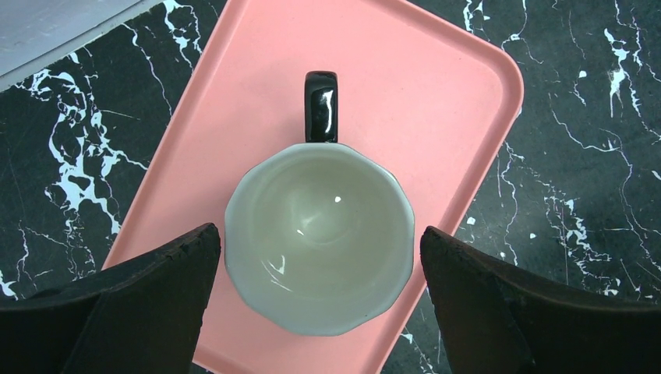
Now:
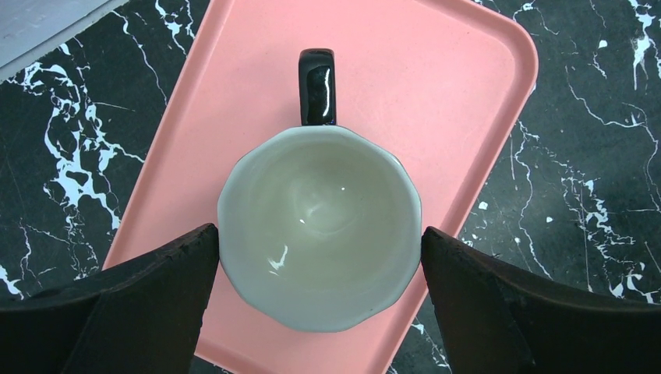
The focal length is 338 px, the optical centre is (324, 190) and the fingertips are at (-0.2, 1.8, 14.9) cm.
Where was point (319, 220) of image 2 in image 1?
[315, 231]
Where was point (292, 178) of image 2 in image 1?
[292, 191]
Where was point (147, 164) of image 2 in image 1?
[150, 172]
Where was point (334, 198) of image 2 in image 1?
[330, 210]
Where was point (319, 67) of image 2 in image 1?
[323, 88]
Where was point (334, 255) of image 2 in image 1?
[330, 265]
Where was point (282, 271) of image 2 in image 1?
[281, 278]
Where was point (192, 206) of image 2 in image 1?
[192, 209]
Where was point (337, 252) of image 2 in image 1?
[334, 260]
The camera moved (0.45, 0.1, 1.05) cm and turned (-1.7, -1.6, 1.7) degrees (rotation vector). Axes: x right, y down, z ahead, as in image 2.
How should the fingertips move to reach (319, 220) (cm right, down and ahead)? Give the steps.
Match in image 1: (315, 231)
Lens distortion: small
With the camera's turn undone = (315, 231) rotated by (1.7, 1.6, -1.7) degrees = (326, 221)
Parallax in x = 326 - 319 = 7 px, too small to triangulate
Depth by eye ~ 15.9 cm
Right of the camera = (x - centre x) * depth / focal length = (319 - 324) * 15.9 / 338 = -0.2 cm
Down from the camera = (y - centre y) * depth / focal length = (220 - 190) * 15.9 / 338 = 1.4 cm
From the fingertips = (right, down, depth) - fingertips = (-0.2, 1.4, 15.9) - (-0.2, 1.8, 14.9) = (0.0, -0.4, 1.0) cm
Between the fingers? maybe
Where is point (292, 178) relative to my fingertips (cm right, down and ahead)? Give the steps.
Match in image 1: (292, 191)
Lens distortion: small
With the camera's turn undone = (292, 191) rotated by (1.7, 1.6, -1.7) degrees = (301, 182)
Parallax in x = 301 - 292 = 9 px, too small to triangulate
Depth by eye ~ 14.9 cm
Right of the camera = (x - centre x) * depth / focal length = (292 - 324) * 14.9 / 338 = -1.4 cm
Down from the camera = (y - centre y) * depth / focal length = (178 - 190) * 14.9 / 338 = -0.5 cm
From the fingertips = (right, down, depth) - fingertips = (-1.4, -0.5, 14.9) - (-0.2, 1.8, 14.9) = (-1.2, -2.3, 0.0) cm
Between the fingers? no
